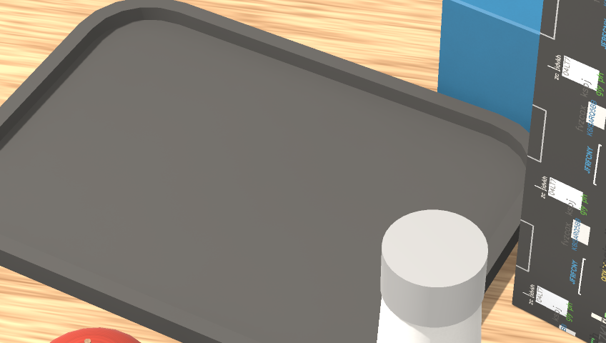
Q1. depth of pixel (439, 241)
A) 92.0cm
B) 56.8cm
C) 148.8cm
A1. B

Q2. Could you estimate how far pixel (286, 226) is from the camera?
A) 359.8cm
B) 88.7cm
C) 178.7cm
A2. B

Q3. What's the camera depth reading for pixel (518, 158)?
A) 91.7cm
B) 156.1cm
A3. A

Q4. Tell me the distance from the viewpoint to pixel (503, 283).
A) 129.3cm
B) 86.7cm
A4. B

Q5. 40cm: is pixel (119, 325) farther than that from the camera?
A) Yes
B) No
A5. A

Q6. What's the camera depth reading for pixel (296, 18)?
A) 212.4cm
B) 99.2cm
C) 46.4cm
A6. B

